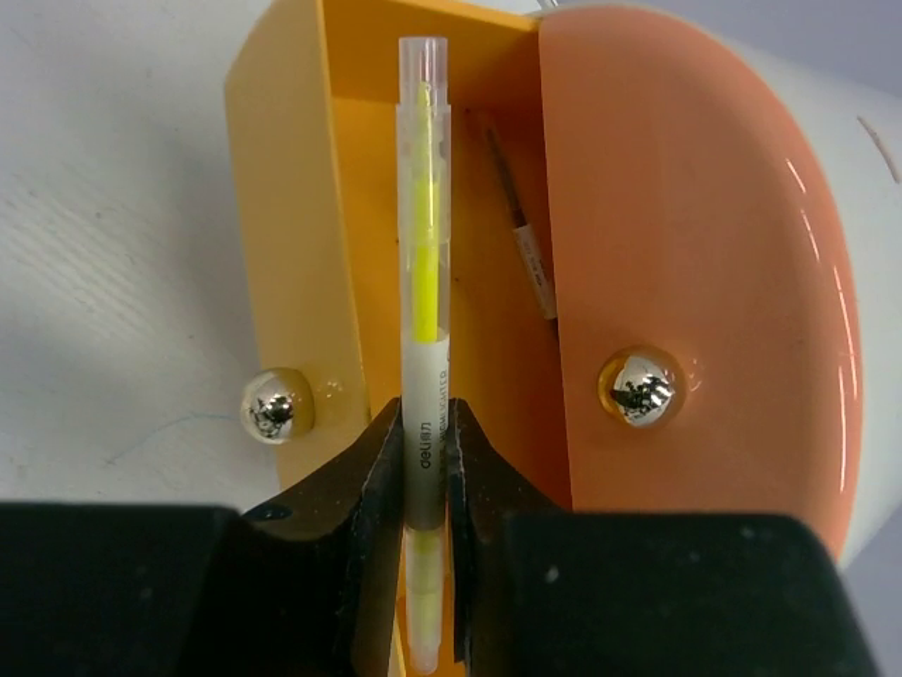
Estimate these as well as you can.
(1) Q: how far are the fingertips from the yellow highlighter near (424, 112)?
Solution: About 8.1 centimetres from the yellow highlighter near (424, 112).
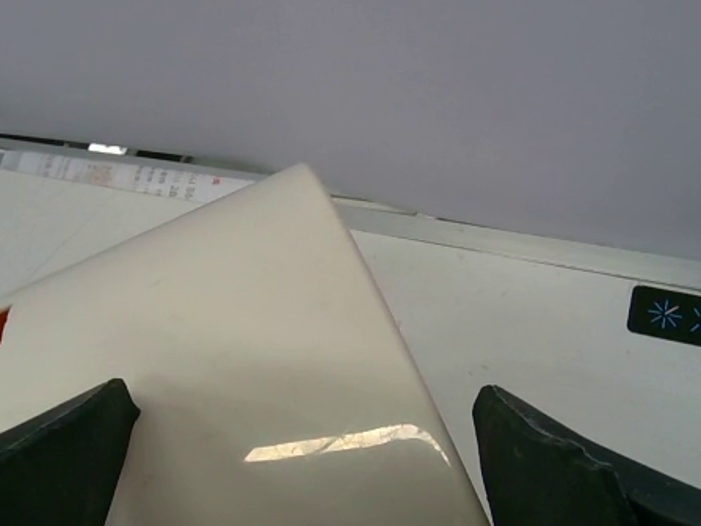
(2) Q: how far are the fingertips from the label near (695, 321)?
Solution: About 33.1 centimetres from the label near (695, 321).
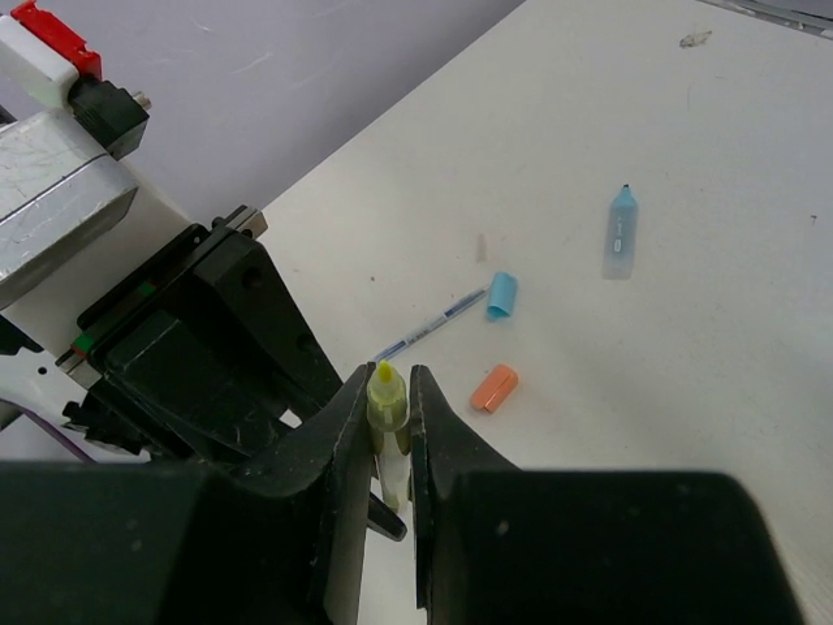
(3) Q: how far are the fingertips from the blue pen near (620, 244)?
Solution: About 37.0 centimetres from the blue pen near (620, 244).
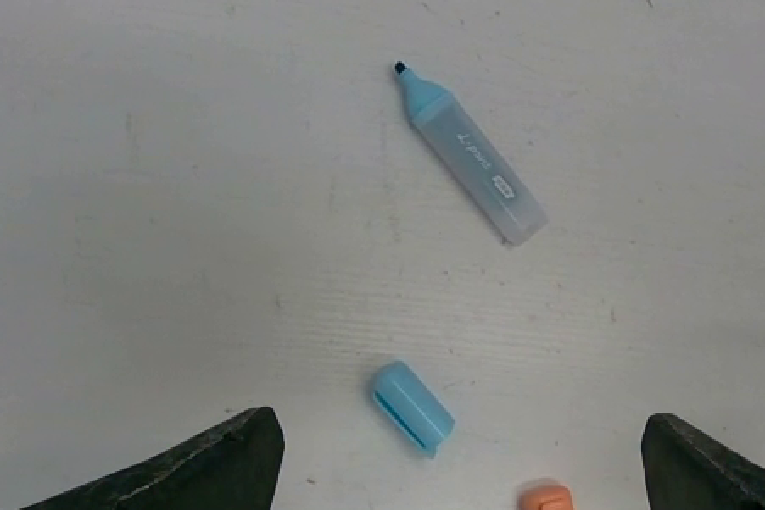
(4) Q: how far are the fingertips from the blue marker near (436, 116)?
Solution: About 21.0 centimetres from the blue marker near (436, 116).
